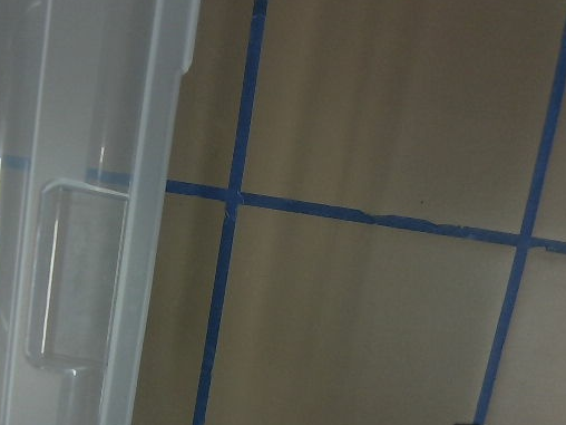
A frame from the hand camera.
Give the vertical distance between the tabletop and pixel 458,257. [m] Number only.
0.000

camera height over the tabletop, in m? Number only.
0.409

